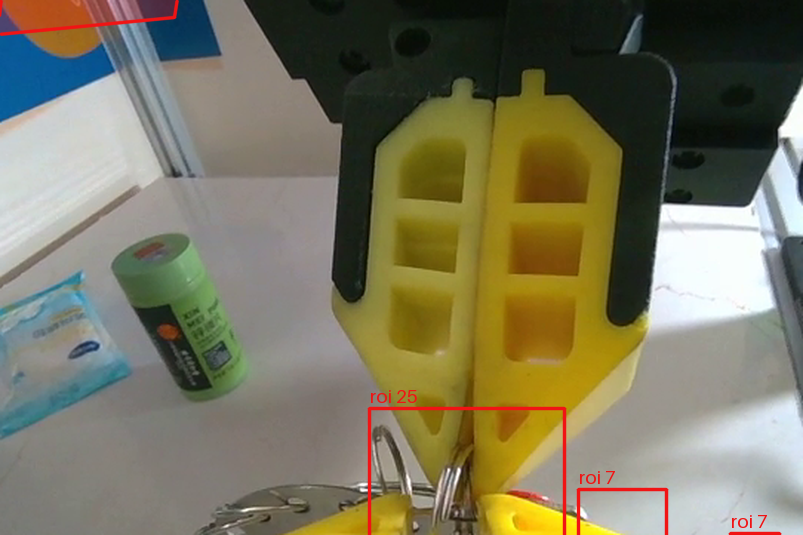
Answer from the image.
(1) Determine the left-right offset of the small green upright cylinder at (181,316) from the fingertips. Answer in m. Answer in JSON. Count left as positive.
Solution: {"left_m": 0.162}
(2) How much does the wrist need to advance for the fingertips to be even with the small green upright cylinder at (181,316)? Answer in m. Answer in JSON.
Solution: {"estimate_m": 0.253}
